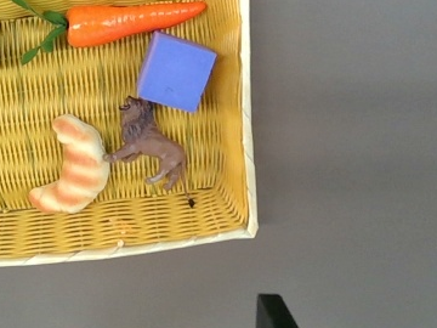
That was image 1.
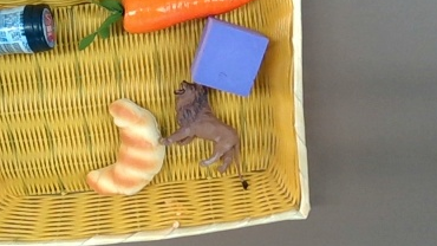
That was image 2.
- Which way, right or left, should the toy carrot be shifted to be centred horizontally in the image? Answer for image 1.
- Right
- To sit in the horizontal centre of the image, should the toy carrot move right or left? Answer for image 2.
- Right
